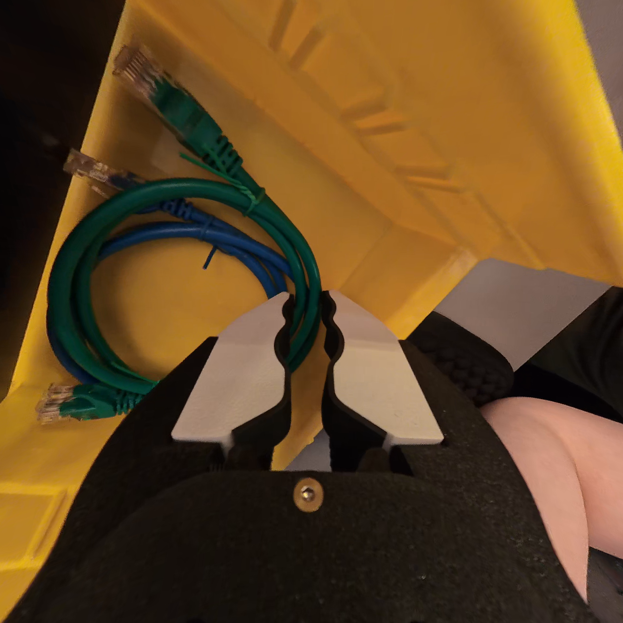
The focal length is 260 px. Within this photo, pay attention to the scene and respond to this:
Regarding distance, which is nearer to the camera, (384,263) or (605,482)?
(384,263)

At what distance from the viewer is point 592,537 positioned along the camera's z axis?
197 mm

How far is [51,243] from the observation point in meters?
0.110

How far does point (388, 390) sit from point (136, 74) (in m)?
0.125

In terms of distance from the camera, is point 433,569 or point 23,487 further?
point 23,487

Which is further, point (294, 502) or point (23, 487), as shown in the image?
point (23, 487)

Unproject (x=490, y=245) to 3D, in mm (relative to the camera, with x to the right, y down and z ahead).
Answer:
(63, -23, 92)

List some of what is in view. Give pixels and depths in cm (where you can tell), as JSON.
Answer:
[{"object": "green cord", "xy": [67, 269]}, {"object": "yellow bin", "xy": [387, 141], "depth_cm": 6.9}]

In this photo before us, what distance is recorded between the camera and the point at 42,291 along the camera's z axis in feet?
0.392

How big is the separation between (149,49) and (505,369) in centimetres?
29.5

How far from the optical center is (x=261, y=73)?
0.078m

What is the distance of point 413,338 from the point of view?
177 millimetres

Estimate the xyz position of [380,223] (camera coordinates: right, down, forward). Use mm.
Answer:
(38, -48, 144)

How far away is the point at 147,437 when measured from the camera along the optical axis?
6.2 cm

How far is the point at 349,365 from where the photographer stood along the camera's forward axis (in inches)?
3.29

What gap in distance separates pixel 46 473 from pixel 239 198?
0.157 meters

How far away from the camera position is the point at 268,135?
0.113 metres
